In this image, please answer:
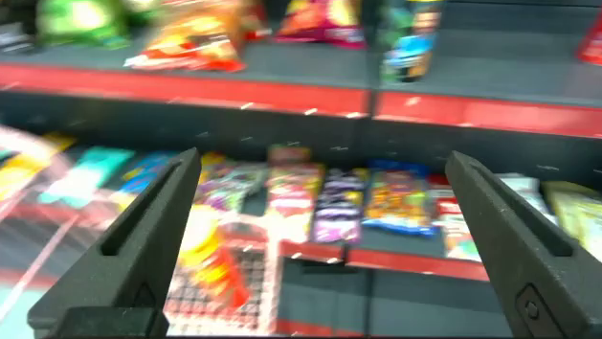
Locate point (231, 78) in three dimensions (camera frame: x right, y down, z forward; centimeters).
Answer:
(-11.2, -14.5, 50.1)

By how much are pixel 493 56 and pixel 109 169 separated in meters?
1.003

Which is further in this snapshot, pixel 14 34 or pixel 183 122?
pixel 183 122

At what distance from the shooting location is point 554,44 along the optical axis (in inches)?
23.47

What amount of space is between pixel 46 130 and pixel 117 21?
28.49 inches

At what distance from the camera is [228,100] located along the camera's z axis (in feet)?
1.683

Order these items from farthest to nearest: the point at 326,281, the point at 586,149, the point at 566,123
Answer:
the point at 326,281, the point at 586,149, the point at 566,123

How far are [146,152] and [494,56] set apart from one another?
0.976 m

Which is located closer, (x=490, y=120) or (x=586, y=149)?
(x=490, y=120)

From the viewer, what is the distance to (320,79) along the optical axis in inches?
18.89

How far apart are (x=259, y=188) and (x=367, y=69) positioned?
0.501m

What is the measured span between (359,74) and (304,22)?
17.9 centimetres

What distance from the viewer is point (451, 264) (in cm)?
72.5

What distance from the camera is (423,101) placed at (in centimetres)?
45.5

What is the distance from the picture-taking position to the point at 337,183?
887 millimetres

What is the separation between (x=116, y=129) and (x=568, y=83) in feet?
3.794

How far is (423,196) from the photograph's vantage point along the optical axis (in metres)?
0.814

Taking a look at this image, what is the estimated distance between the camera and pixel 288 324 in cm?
102.2

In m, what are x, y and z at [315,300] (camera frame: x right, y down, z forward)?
(0.047, 0.451, 1.074)

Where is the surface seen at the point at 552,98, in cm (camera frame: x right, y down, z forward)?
(35.0, -9.9, 43.5)

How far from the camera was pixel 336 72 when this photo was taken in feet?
1.642

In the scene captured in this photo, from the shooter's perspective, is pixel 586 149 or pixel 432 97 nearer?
pixel 432 97

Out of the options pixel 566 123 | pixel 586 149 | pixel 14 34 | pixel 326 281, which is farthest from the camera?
pixel 326 281
